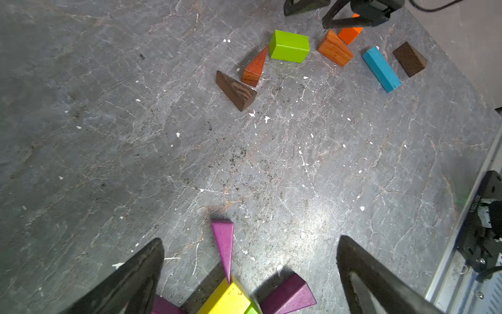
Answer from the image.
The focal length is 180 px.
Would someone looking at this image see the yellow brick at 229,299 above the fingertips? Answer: no
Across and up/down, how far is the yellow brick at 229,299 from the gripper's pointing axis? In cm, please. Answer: 2.3 cm left; 12.5 cm down
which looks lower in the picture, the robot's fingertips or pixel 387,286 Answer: pixel 387,286
